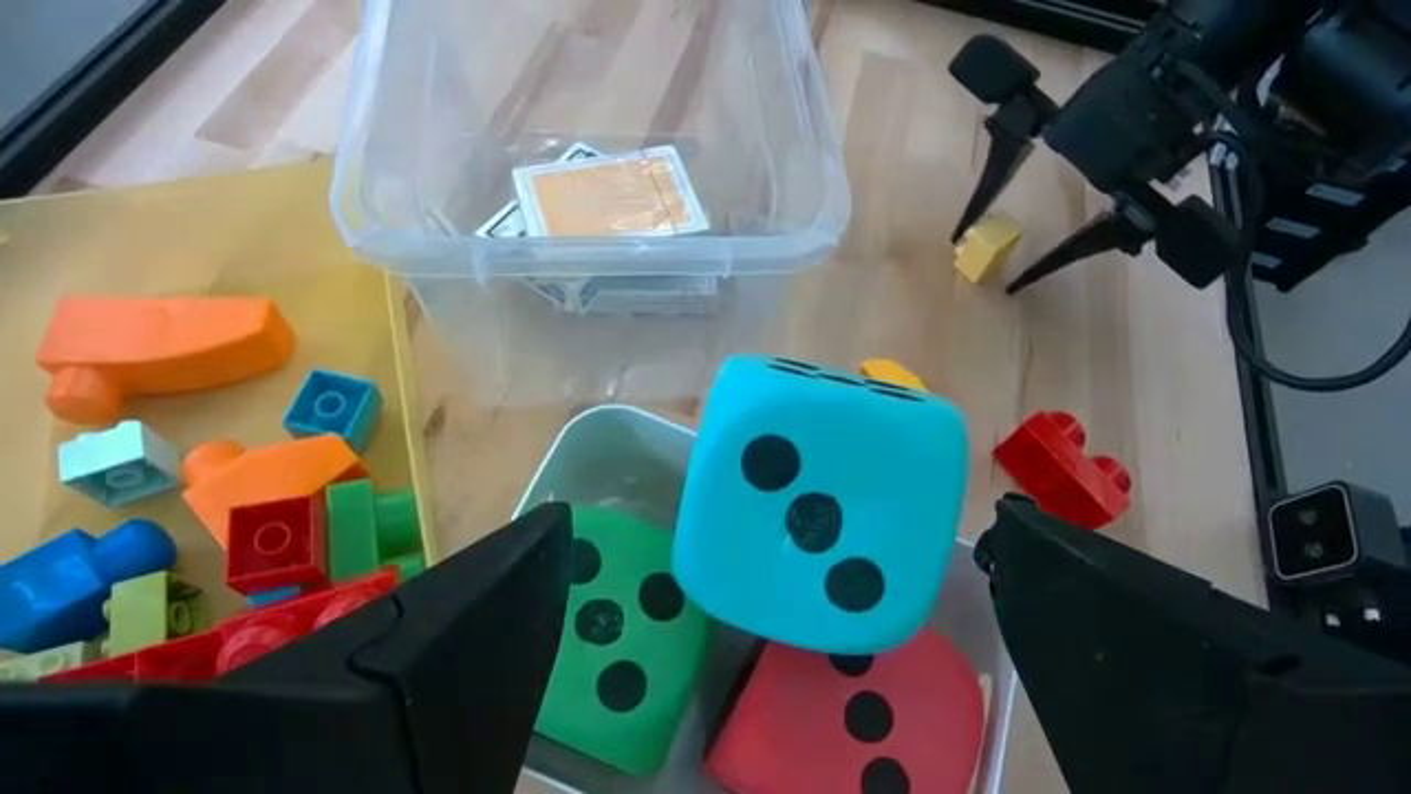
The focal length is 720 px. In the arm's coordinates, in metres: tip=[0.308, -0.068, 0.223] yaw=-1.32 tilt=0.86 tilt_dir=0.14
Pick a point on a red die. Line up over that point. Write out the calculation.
Red die: at (849, 706)
Going straight down, the gripper lands at: (685, 676)
Gap right in the image: about 0.057 m
Gap up in the image: about -0.010 m
Image right, in the arm's axes = (cos(yaw), sin(yaw)) = (cos(-1.32), sin(-1.32)) = (0.248, -0.969)
Image up, in the arm's axes = (-sin(yaw), cos(yaw)) = (0.969, 0.248)
Move = gap right * image right + gap up * image up = 0.057 * (0.248, -0.969) + (-0.010) * (0.969, 0.248) = (0.004, -0.058) m
Goal = tip + move = (0.308, -0.068) + (0.004, -0.058) = (0.312, -0.126) m
Length of the move = sqrt(0.004^2 + (-0.058)^2) = 0.058 m
Lined up before moving (within 0.02 m)? 0.058 >= 0.02, so no
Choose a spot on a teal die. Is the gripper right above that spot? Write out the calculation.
Teal die: at (821, 501)
Going straight down, the gripper lands at: (685, 676)
Gap right in the image: about 0.033 m
Gap up in the image: about 0.039 m
Image right, in the arm's axes = (cos(yaw), sin(yaw)) = (cos(-1.32), sin(-1.32)) = (0.248, -0.969)
Image up, in the arm's axes = (-sin(yaw), cos(yaw)) = (0.969, 0.248)
Move = gap right * image right + gap up * image up = 0.033 * (0.248, -0.969) + 0.039 * (0.969, 0.248) = (0.046, -0.022) m
Goal = tip + move = (0.308, -0.068) + (0.046, -0.022) = (0.354, -0.090) m
Length of the move = sqrt(0.046^2 + (-0.022)^2) = 0.051 m
Lined up (within 0.02 m)? 0.051 >= 0.02, so no
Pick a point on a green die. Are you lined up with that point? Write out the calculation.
Green die: at (625, 638)
Going straight down, the gripper lands at: (685, 676)
Gap right in the image: about -0.022 m
Gap up in the image: about 0.012 m
Image right, in the arm's axes = (cos(yaw), sin(yaw)) = (cos(-1.32), sin(-1.32)) = (0.248, -0.969)
Image up, in the arm's axes = (-sin(yaw), cos(yaw)) = (0.969, 0.248)
Move = gap right * image right + gap up * image up = -0.022 * (0.248, -0.969) + 0.012 * (0.969, 0.248) = (0.006, 0.024) m
Goal = tip + move = (0.308, -0.068) + (0.006, 0.024) = (0.314, -0.044) m
Length of the move = sqrt(0.006^2 + 0.024^2) = 0.025 m
Lined up (within 0.02 m)? 0.025 >= 0.02, so no
